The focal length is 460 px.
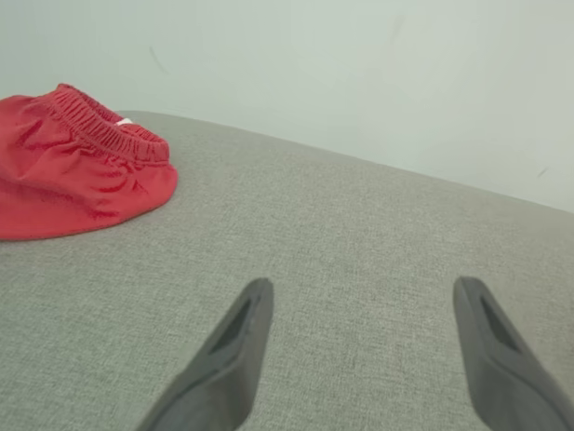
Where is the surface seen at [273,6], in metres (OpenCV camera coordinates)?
(-0.015, -0.268, 0.625)

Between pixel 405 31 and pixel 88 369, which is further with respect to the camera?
pixel 405 31

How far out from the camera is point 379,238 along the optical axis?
13.03 inches

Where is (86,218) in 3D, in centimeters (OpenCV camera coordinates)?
(-12.4, 0.3, 30.5)

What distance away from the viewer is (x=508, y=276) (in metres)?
0.31

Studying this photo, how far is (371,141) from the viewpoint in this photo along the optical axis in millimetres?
667

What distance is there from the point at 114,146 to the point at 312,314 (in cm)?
18.1

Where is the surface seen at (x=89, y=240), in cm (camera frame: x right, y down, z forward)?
(-12.0, 1.7, 29.6)

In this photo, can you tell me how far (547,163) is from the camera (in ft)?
2.06

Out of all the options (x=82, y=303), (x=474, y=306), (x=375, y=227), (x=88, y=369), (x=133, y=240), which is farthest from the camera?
(x=375, y=227)

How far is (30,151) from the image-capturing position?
30.2 cm

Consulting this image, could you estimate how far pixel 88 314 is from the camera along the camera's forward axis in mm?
245

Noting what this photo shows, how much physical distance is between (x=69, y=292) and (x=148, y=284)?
40mm

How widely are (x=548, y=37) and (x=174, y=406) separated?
666 mm

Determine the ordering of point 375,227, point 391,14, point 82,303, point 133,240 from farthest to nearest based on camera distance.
point 391,14, point 375,227, point 133,240, point 82,303

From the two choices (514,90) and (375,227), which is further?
(514,90)

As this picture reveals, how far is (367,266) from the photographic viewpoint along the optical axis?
0.30 metres

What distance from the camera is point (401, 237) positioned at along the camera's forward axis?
33.5cm

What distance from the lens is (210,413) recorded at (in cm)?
7.4

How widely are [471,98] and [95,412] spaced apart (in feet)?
1.94

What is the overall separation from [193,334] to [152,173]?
6.15 inches

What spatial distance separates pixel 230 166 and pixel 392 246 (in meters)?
0.17
